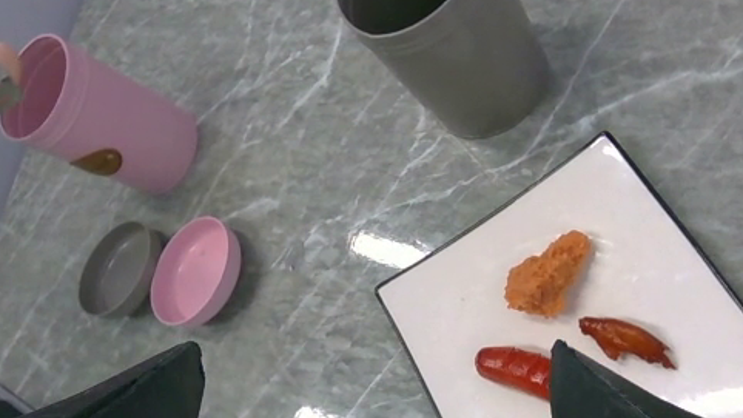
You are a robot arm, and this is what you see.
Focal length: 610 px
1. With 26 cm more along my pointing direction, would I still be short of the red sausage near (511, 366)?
no
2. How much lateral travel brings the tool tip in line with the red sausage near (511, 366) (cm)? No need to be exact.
9 right
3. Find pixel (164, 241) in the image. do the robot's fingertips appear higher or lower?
lower
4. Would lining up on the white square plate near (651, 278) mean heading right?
yes
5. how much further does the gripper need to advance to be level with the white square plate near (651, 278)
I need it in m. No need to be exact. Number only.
0.18
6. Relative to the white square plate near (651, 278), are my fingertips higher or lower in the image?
lower
